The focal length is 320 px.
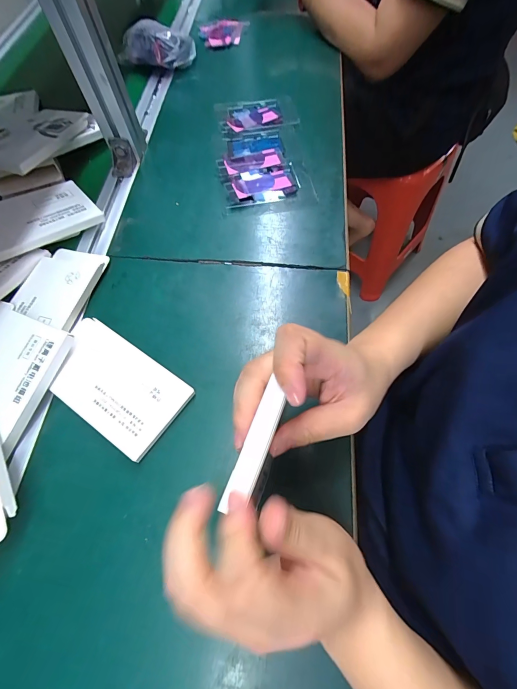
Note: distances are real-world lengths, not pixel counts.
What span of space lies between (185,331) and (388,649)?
29.4cm

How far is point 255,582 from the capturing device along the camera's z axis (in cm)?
12.8

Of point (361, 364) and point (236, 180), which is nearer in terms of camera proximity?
point (361, 364)

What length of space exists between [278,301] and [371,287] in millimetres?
883

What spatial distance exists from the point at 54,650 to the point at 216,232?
422 mm

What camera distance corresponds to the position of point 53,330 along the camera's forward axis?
32.3cm

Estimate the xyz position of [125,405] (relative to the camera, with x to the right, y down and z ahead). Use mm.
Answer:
(-127, 58, 307)

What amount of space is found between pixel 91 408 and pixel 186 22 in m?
0.877

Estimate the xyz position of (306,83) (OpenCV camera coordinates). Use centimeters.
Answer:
(8.9, -48.4, 59.9)

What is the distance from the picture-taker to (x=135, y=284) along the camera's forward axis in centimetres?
38.4

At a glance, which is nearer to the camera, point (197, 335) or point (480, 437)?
point (480, 437)

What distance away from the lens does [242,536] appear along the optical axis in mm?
141

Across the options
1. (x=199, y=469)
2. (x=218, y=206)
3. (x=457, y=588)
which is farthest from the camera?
(x=218, y=206)

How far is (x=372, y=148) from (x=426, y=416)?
707 millimetres

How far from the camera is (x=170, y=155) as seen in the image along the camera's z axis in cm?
48.9

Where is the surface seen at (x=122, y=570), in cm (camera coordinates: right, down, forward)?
(-11.0, 18.3, 26.2)

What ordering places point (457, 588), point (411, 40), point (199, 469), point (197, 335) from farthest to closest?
point (411, 40) > point (197, 335) > point (199, 469) > point (457, 588)

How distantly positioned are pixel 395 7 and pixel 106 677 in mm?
863

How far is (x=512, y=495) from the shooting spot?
0.182 m

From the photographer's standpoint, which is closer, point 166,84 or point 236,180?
point 236,180

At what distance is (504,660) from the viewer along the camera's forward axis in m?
0.169

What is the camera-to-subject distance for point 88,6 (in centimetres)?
34.3

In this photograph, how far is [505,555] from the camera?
0.569 ft
